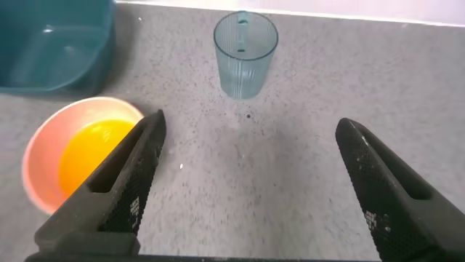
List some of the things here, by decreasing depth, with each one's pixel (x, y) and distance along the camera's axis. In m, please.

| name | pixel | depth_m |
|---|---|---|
| teal plastic container | [57, 48] | 0.423 |
| clear glass cup | [245, 43] | 0.366 |
| orange liquid | [86, 150] | 0.327 |
| pink bowl | [42, 156] | 0.289 |

